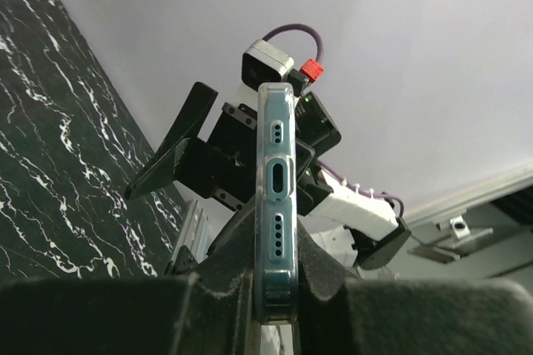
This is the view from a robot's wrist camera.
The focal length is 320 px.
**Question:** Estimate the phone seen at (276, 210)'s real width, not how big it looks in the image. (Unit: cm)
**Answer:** 1.1

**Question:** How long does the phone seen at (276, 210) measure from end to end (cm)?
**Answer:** 7.4

